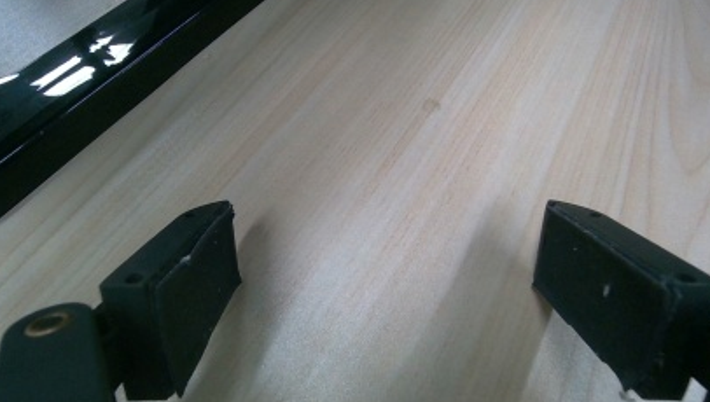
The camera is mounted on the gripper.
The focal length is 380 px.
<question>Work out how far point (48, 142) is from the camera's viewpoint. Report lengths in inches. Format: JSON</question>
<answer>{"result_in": 4.3}</answer>
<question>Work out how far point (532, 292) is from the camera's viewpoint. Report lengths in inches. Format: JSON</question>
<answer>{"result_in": 4.0}</answer>
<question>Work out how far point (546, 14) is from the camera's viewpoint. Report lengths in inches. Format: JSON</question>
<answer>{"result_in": 6.2}</answer>
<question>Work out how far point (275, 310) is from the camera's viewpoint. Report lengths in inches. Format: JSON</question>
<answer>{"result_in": 3.9}</answer>
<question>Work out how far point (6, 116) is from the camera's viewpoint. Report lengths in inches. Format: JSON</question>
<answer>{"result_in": 4.2}</answer>
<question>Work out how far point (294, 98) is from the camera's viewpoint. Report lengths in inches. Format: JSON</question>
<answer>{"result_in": 5.2}</answer>
